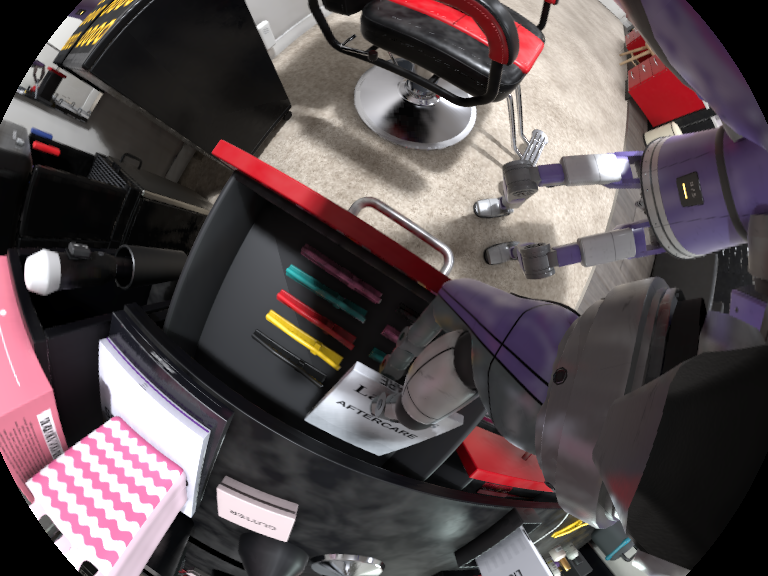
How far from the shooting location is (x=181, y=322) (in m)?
0.215

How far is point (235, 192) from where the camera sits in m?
0.198

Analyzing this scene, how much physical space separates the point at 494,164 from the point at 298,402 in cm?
113.5

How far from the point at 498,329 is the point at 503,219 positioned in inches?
42.25

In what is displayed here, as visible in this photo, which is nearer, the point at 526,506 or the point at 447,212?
the point at 526,506

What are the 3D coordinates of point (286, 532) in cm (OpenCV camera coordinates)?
(-9.8, 24.5, 15.3)

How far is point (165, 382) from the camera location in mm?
140

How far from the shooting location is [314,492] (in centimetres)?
17.5

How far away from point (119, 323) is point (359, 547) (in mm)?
357

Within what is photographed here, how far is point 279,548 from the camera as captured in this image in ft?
0.552

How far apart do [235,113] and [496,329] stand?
2.951 ft

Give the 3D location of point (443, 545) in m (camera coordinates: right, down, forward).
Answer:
(0.078, 0.339, 0.199)

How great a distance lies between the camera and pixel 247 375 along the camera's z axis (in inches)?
11.28

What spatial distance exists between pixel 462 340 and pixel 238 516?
282 mm

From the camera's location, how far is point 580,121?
962 mm

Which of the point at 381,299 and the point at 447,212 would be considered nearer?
the point at 381,299

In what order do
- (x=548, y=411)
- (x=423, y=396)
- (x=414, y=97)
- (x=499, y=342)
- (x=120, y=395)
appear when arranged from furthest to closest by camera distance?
1. (x=414, y=97)
2. (x=120, y=395)
3. (x=423, y=396)
4. (x=499, y=342)
5. (x=548, y=411)

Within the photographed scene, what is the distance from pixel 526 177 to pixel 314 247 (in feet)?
1.693

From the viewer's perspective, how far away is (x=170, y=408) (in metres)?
0.134

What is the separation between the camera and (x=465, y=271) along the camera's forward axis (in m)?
0.985

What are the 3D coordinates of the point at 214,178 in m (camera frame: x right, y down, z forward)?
(-0.753, -0.487, 0.867)

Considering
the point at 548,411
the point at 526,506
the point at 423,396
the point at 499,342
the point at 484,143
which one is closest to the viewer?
the point at 548,411

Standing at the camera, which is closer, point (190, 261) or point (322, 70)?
point (190, 261)
